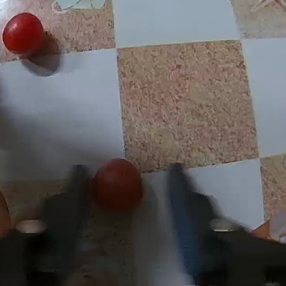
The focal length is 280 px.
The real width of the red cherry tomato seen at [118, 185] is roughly 2.2 centimeters.
